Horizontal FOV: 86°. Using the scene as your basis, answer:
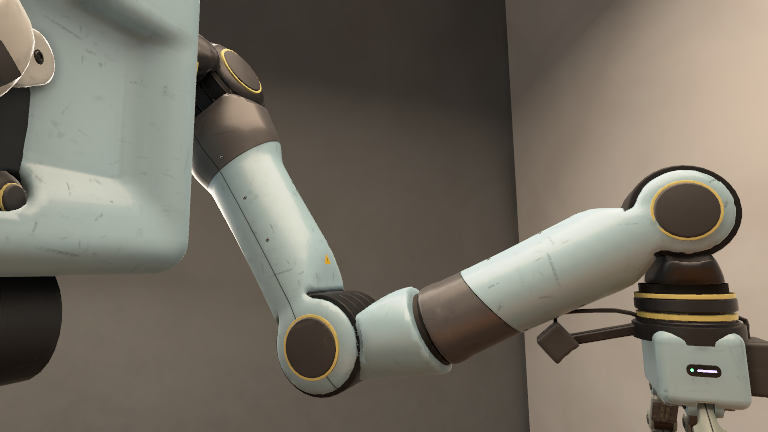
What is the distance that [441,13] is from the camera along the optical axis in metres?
1.929

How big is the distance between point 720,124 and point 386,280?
116.4cm

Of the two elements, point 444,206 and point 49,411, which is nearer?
point 49,411

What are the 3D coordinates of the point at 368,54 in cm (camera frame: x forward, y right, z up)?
(176.0, -6.6, 68.4)

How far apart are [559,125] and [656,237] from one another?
150.2 cm

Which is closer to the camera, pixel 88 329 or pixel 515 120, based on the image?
pixel 88 329

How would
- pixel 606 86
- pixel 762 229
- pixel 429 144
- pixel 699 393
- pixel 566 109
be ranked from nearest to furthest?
pixel 699 393
pixel 762 229
pixel 606 86
pixel 566 109
pixel 429 144

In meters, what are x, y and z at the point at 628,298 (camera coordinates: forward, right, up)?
(1.356, 0.798, -0.269)

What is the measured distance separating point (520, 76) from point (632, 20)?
54.8 cm

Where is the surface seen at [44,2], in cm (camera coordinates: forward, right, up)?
(30.4, -24.8, 15.6)

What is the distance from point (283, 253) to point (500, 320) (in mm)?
215

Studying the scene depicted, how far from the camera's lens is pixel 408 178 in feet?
5.762

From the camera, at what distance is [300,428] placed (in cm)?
147.0

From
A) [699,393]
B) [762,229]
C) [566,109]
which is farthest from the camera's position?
[566,109]

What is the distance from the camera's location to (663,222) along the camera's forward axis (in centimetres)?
29.2

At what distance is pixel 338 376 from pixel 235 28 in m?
1.552

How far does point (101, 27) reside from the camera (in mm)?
341

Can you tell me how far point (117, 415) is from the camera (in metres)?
1.277

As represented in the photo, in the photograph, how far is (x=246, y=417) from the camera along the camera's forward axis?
1410 mm

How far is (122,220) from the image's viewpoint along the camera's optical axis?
33.1 centimetres

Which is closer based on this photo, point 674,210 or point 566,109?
point 674,210

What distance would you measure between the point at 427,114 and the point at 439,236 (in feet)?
1.771

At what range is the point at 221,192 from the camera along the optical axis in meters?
0.452
